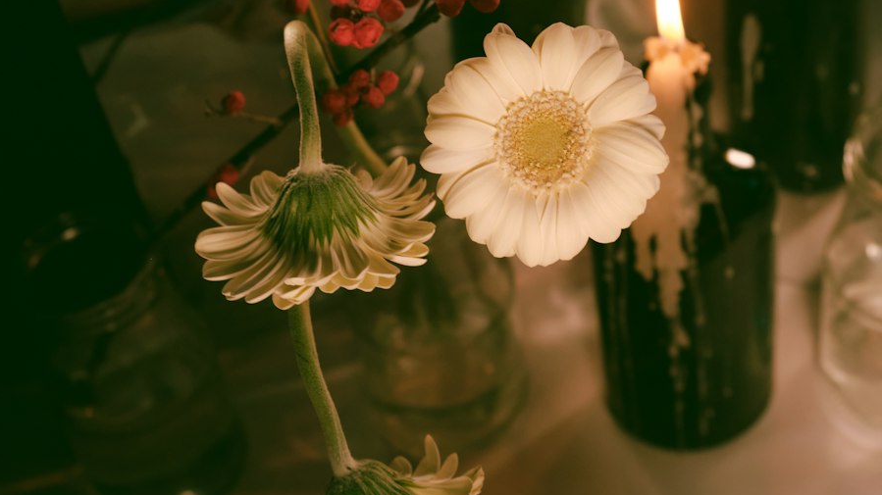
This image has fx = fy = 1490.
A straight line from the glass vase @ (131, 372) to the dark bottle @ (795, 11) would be 42 cm long.
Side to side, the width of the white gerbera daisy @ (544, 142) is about 8 cm.
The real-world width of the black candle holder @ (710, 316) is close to 9 cm.
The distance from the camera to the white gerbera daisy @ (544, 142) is 53 cm.
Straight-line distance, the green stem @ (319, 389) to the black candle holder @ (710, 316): 28 cm.
